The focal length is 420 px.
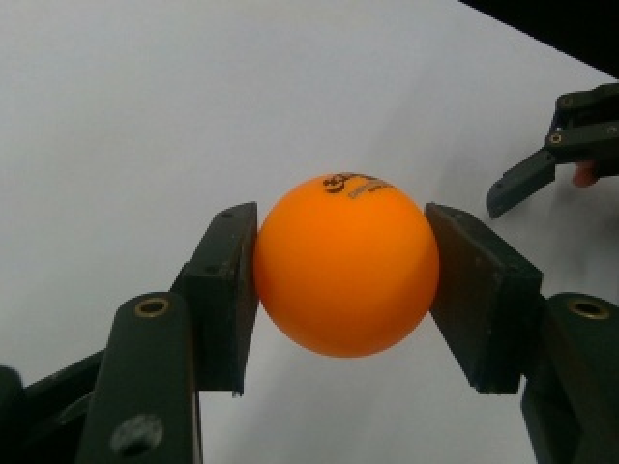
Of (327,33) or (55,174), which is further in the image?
(327,33)

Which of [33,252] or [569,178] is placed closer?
[33,252]

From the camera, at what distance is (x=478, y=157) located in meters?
0.278

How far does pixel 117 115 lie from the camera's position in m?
0.230

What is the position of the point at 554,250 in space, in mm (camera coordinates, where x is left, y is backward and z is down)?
(-146, -253, 11)

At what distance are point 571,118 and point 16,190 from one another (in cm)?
28.2

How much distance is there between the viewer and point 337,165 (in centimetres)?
24.8

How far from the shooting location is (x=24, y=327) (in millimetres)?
168

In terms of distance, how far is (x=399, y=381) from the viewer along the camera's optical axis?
0.634 feet

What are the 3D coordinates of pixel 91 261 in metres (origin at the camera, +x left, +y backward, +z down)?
(0.099, -0.187, 0.014)

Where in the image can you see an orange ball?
[345,265]

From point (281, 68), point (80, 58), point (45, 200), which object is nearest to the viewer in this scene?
point (45, 200)

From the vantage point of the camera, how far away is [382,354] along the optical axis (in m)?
0.198

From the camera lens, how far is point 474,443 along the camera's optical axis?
0.187m

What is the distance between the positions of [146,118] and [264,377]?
0.155 meters

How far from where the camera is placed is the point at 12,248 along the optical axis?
18.2 centimetres

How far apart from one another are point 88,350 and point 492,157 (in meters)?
0.259

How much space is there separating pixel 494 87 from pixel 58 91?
0.960 feet
